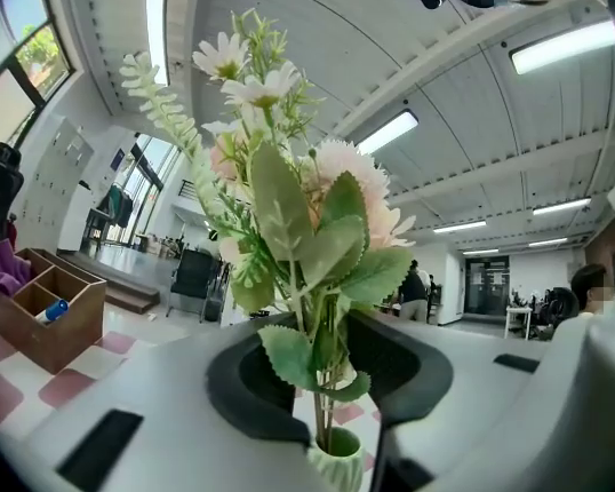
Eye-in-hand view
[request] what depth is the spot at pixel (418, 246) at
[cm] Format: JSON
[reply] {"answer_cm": 513.8}
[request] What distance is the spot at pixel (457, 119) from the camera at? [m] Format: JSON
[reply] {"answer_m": 1.202}
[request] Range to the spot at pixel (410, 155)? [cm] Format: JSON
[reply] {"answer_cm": 199.0}
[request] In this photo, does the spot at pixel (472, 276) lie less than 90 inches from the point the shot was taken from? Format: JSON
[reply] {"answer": false}
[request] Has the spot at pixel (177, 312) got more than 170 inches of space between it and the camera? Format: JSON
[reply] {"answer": false}
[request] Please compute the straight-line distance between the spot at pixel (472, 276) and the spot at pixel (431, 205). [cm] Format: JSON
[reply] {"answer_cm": 386.5}
